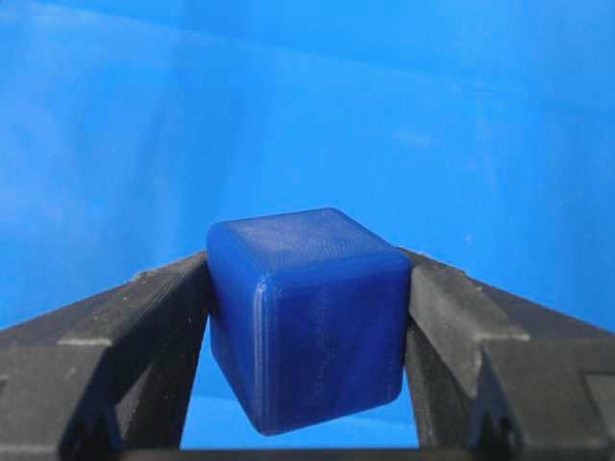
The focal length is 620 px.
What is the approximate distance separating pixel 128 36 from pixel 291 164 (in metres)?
0.171

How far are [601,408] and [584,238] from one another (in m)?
0.410

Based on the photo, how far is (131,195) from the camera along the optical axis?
0.436 m

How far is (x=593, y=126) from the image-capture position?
494mm

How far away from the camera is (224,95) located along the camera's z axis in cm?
47.9

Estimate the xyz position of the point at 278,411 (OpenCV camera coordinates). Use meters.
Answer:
(-0.005, 0.036, 0.129)

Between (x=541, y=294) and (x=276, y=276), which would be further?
(x=541, y=294)

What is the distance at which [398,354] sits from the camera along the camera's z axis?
0.429 ft

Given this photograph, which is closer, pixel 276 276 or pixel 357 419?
pixel 276 276

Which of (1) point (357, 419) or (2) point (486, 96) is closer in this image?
(1) point (357, 419)

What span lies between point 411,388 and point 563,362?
1.86 inches

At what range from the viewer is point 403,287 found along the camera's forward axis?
0.126 m

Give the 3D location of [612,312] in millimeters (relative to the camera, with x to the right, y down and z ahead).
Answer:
(213, 51, 431)

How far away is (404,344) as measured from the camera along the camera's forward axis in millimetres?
131

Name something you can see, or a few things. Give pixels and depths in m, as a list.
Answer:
- block (306, 318): 0.124 m

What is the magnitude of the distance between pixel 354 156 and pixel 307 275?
352 millimetres

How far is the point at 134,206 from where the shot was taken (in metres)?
0.433

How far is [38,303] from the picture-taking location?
15.72 inches
